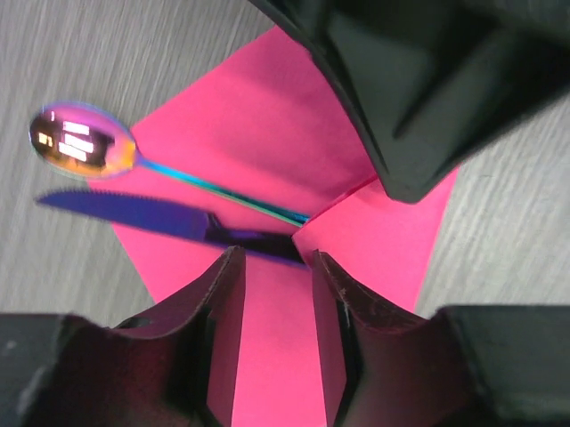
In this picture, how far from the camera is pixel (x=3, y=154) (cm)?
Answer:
Looks like 21.8 centimetres.
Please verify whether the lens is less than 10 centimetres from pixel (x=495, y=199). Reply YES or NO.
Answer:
NO.
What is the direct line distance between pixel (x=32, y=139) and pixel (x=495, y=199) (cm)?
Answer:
That's roughly 23.9 centimetres.
